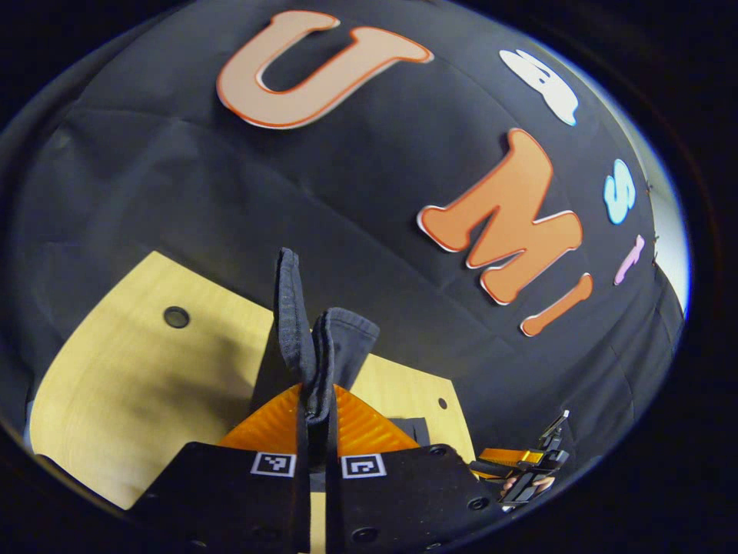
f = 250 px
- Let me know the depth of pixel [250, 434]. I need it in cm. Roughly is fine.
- 7 centimetres
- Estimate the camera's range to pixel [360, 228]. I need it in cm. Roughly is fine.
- 43 centimetres
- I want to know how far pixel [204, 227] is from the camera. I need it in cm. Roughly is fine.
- 39 centimetres
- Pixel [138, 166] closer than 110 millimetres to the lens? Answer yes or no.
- no
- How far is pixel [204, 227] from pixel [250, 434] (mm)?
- 464 millimetres
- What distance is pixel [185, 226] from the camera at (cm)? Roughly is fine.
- 38 centimetres
